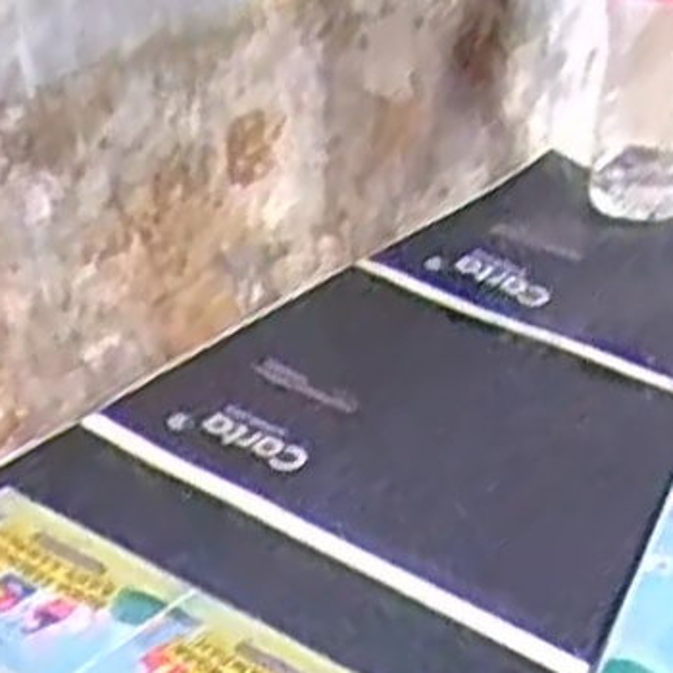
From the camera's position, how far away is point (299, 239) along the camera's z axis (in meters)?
1.13

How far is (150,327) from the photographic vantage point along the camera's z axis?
1.02 meters

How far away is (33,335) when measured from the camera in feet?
3.09

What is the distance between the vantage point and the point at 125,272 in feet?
3.25

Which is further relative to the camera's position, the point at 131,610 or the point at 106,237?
the point at 106,237

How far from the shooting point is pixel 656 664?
2.516 feet

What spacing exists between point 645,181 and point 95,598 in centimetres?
69.0

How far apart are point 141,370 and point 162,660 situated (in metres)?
0.31

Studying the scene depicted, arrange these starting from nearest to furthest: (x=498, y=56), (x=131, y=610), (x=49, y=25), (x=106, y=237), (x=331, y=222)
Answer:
1. (x=131, y=610)
2. (x=49, y=25)
3. (x=106, y=237)
4. (x=331, y=222)
5. (x=498, y=56)

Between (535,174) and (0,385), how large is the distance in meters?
0.56

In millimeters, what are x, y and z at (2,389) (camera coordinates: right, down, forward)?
(-208, 34, 929)

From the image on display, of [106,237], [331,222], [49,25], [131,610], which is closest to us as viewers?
[131,610]

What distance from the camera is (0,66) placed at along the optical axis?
85.7 cm

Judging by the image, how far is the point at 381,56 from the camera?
1.14 metres

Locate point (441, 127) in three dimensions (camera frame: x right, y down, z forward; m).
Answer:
(0.089, -0.175, 1.264)

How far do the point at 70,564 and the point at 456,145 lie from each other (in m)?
0.62

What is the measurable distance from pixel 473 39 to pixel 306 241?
0.849 ft

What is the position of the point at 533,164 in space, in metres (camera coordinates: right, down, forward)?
(0.175, -0.151, 1.316)

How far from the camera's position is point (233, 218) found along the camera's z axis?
1064 millimetres

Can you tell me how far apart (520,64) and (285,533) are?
639 mm

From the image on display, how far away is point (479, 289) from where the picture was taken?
1.16m

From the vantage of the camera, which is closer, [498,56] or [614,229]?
[614,229]

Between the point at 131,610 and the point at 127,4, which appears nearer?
the point at 131,610
